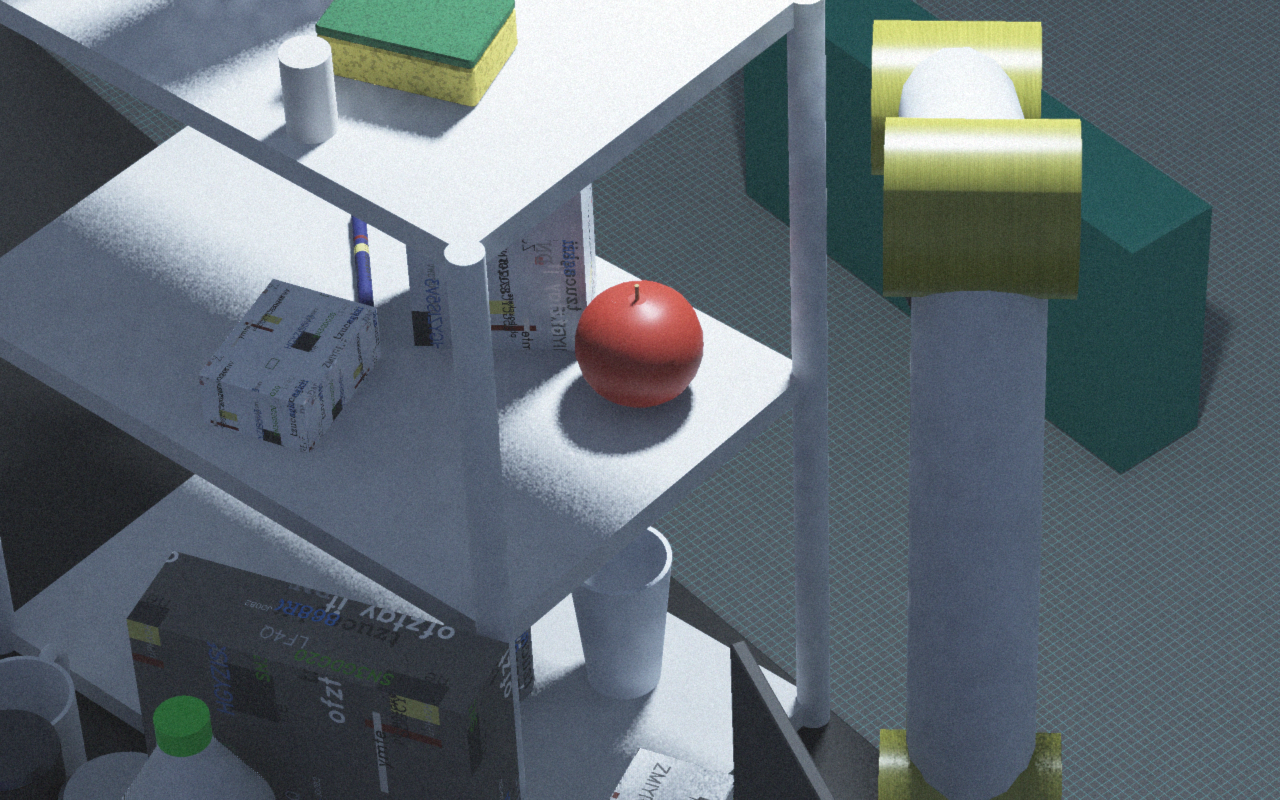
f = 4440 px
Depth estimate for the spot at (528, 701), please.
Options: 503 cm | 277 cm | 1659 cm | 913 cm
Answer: 277 cm
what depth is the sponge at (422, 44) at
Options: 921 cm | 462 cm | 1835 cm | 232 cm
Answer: 232 cm
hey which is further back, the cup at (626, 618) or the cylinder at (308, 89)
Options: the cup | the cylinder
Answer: the cup
